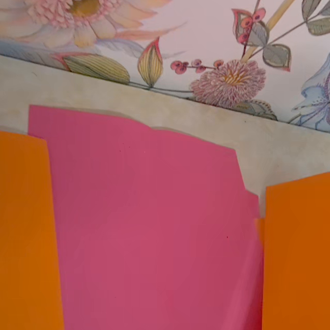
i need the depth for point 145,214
28.4 centimeters
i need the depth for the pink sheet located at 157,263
27.0 centimeters
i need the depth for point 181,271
27.7 centimeters
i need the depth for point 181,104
37.1 centimeters
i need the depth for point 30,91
28.4 centimeters
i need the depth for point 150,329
24.5 centimeters
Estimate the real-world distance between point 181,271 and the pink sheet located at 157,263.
2.2 centimeters
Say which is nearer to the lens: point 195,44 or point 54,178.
point 54,178
